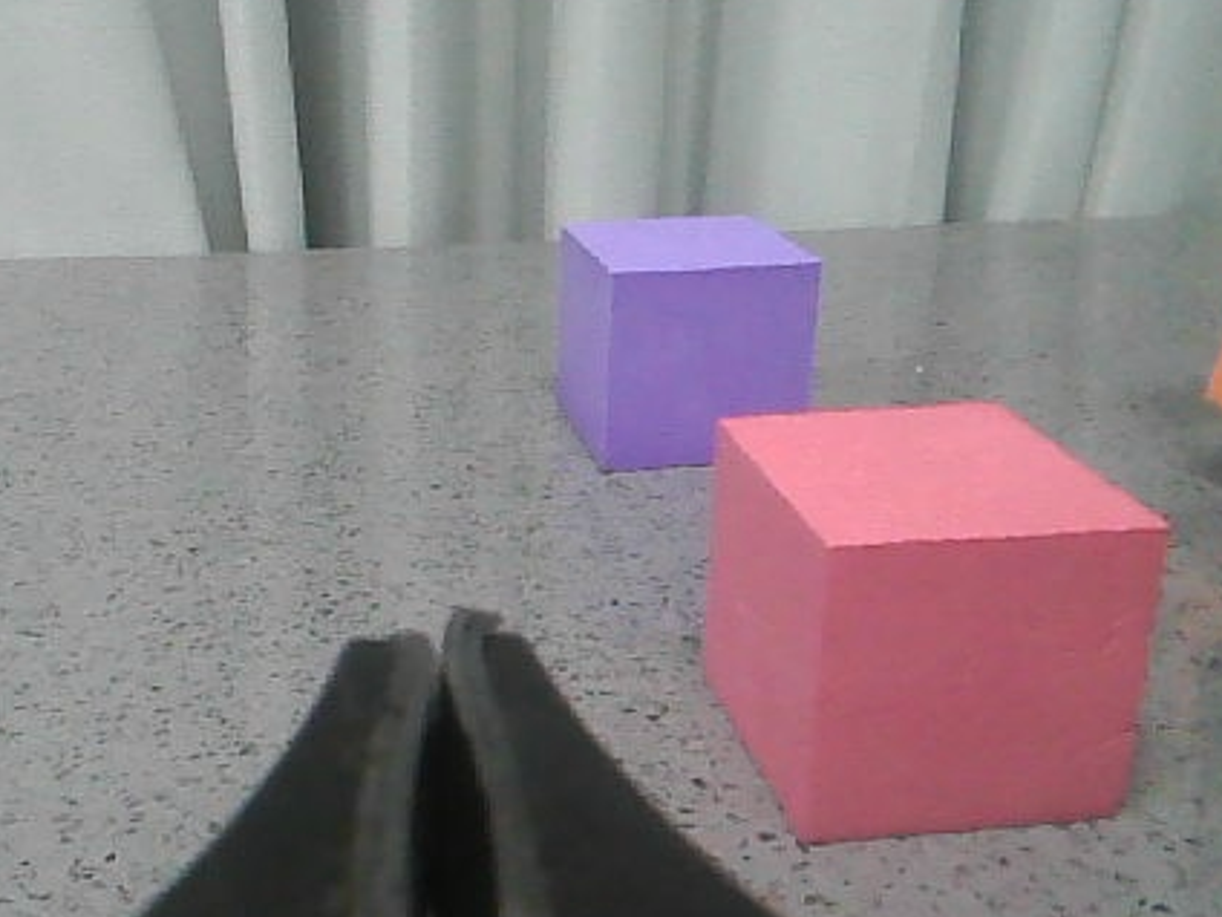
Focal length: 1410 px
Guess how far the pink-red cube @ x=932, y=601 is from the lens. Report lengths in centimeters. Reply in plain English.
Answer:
From the lens, the pink-red cube @ x=932, y=601 is about 23.7cm away.
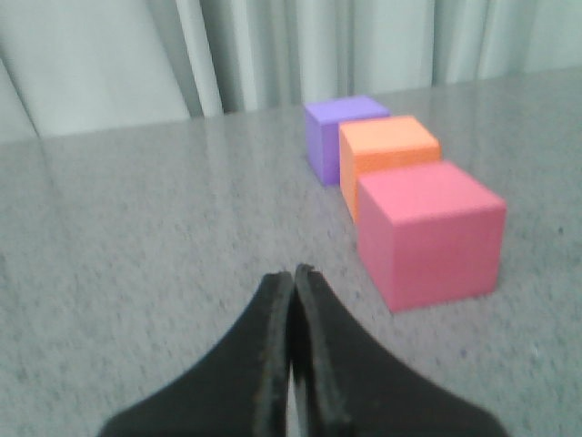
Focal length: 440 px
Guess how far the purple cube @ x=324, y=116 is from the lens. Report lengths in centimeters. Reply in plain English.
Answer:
From the lens, the purple cube @ x=324, y=116 is about 37.8cm away.
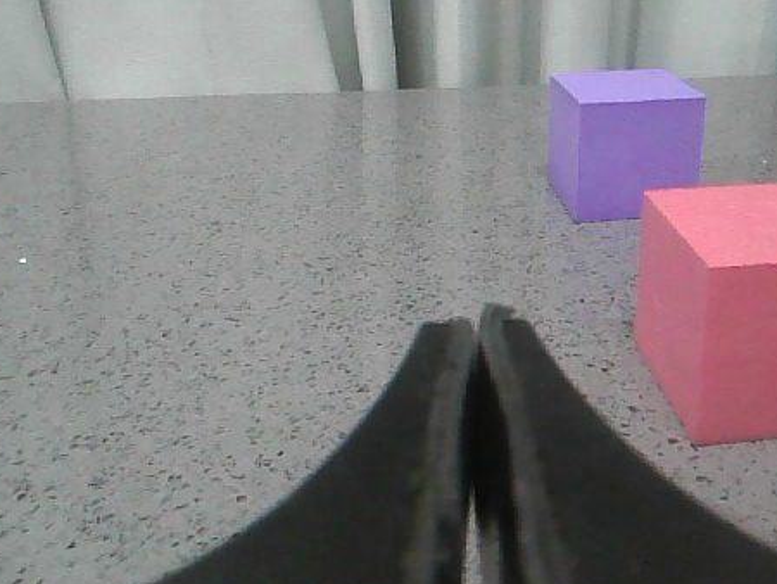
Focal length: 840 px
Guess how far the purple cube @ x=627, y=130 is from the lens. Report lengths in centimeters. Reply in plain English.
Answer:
From the lens, the purple cube @ x=627, y=130 is about 39.3cm away.
